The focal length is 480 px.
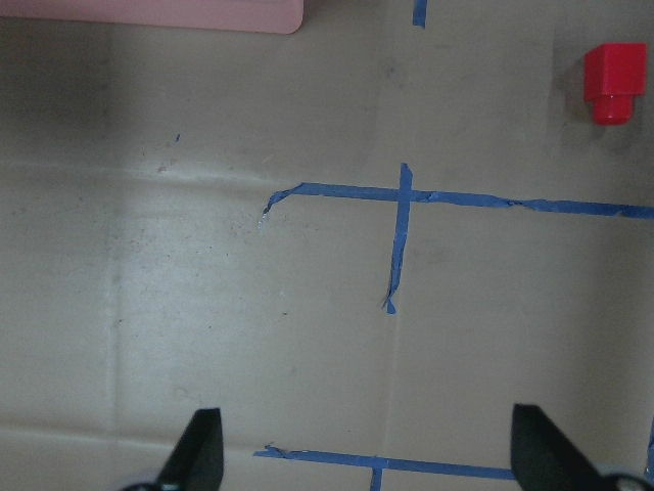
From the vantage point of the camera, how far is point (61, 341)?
43.1 cm

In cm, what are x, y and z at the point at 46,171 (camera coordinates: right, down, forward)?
(-24.5, -6.4, 41.1)

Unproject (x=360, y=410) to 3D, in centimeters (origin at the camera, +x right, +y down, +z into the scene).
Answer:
(2.8, 14.8, 42.6)

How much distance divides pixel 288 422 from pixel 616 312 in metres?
0.301

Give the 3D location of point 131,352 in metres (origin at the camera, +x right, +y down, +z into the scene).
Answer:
(-0.179, 0.096, 0.429)

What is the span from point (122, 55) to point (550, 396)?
467 millimetres

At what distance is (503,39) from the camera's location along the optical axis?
37.8 cm

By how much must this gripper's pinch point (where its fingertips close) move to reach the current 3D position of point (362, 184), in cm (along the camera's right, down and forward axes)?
(1.6, -10.9, 23.9)

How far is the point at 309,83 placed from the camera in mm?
390

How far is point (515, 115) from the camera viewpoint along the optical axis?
38.6cm

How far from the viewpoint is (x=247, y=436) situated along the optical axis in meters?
0.435

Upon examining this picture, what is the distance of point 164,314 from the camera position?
42.3 centimetres

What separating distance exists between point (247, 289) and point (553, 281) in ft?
0.858

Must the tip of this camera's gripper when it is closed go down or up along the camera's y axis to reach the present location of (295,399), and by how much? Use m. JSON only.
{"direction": "down", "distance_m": 0.081}

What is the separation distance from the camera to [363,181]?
0.399 m

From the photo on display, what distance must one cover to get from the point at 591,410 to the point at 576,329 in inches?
2.97

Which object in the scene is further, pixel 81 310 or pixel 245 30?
pixel 81 310

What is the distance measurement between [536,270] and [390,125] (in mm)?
174

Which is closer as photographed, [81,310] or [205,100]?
[205,100]

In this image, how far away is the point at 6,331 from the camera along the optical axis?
17.01 inches

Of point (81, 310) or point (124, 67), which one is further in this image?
point (81, 310)

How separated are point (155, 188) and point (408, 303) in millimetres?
239

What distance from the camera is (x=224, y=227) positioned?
410mm

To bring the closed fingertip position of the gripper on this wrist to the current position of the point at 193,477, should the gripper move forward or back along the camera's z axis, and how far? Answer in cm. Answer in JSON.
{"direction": "back", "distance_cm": 4.5}

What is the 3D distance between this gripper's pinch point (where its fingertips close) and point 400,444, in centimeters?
30.0
